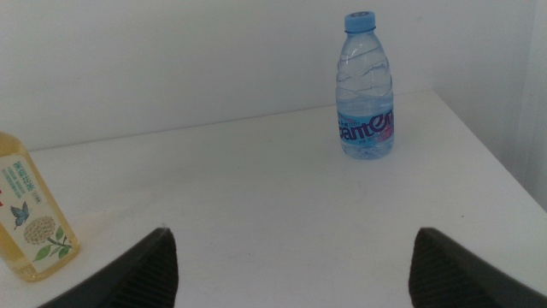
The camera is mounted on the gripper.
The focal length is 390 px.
Query: in gripper frame, up/down to the bottle seen at x=363, y=77?
Result: 0.6 centimetres up
Query: Going 70 centimetres along the direction the fingers point: short of the bottle seen at x=363, y=77 still? (Y/N)
Result: N
Query: Which side would I find the bottle seen at x=363, y=77 on relative to my fingers, left or right?
Result: right
